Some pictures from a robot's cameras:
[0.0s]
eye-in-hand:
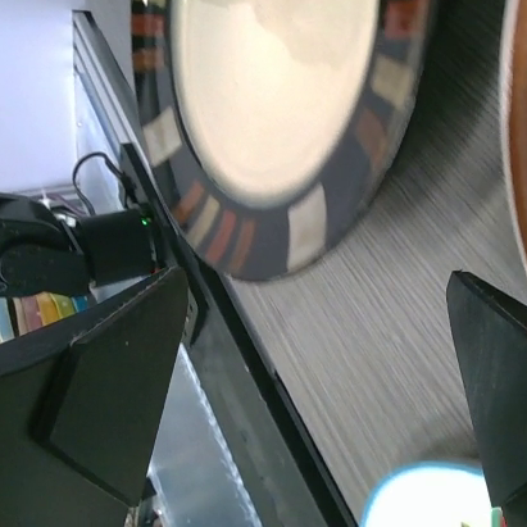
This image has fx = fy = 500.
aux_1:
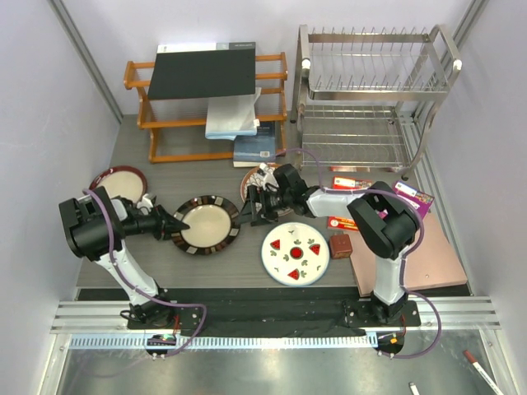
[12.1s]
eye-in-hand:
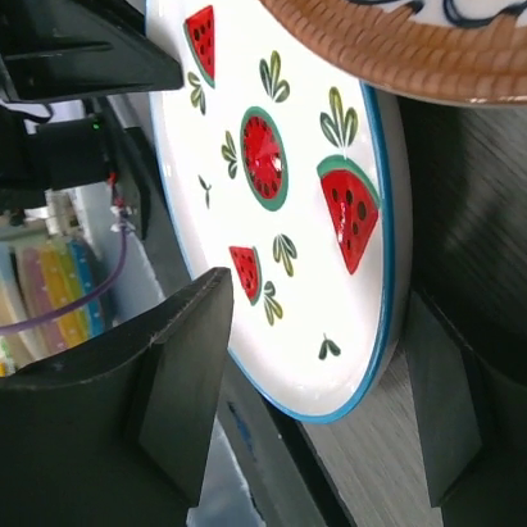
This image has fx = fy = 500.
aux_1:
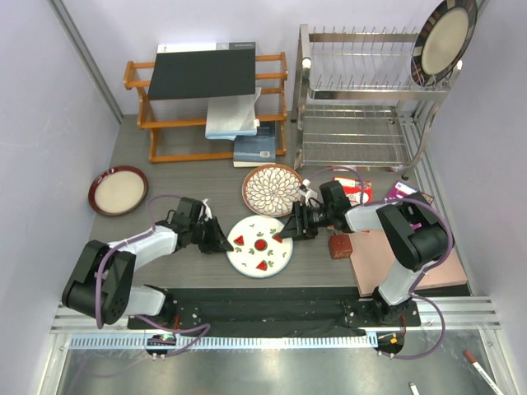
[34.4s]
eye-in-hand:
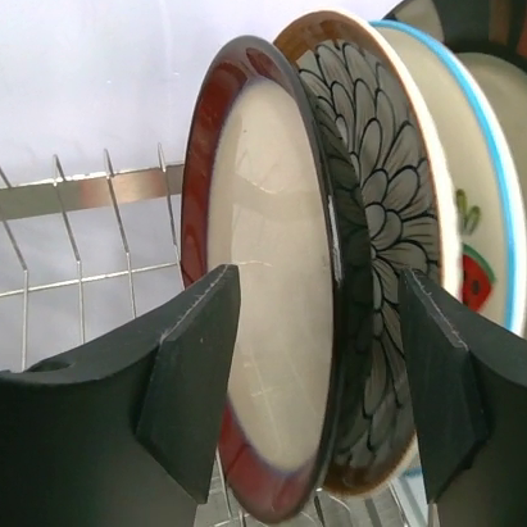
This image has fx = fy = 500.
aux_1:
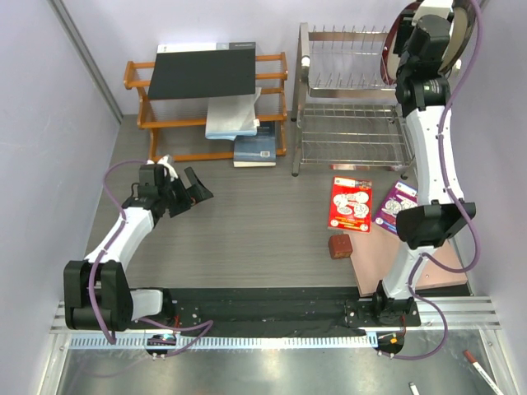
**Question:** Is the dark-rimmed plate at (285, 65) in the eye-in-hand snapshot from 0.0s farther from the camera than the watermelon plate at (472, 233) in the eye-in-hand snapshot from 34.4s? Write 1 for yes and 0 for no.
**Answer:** 1

